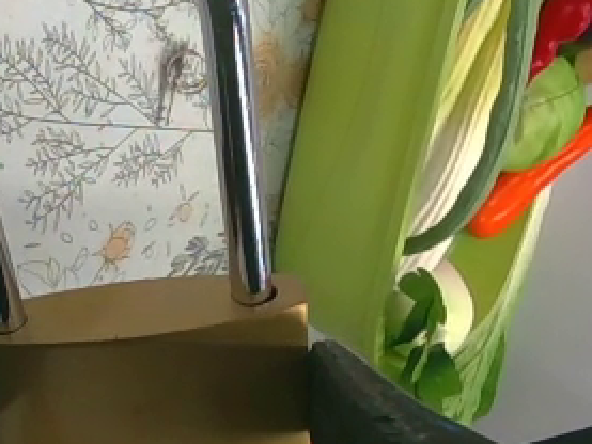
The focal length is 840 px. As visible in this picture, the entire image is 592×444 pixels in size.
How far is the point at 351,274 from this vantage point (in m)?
0.432

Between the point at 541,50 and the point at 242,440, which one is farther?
the point at 541,50

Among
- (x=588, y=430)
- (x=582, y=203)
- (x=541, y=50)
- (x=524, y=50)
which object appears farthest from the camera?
(x=582, y=203)

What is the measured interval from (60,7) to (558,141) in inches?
15.15

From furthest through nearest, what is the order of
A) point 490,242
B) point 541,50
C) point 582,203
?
point 582,203 → point 490,242 → point 541,50

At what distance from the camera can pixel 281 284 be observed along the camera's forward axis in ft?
0.464

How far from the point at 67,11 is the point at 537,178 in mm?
414

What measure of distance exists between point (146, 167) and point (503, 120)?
154 mm

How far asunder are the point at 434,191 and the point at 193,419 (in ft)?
1.118

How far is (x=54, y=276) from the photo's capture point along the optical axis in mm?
318

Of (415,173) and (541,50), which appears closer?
(415,173)

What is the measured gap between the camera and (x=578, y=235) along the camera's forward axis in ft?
2.466

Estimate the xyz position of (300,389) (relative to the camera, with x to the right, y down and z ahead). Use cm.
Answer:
(0.0, 2.8, 14.3)

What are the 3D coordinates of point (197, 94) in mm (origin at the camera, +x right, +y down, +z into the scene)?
(-44, -56, 371)

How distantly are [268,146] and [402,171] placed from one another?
74 millimetres

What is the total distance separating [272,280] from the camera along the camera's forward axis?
0.469 ft

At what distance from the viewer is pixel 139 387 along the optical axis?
0.444ft

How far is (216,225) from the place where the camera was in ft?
1.374

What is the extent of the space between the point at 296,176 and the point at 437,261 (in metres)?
0.097

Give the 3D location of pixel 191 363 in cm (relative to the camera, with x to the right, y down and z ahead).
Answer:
(-1.7, 2.3, 13.6)

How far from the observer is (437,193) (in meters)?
0.466

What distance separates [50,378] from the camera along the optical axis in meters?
0.133

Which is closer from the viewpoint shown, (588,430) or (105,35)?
(588,430)
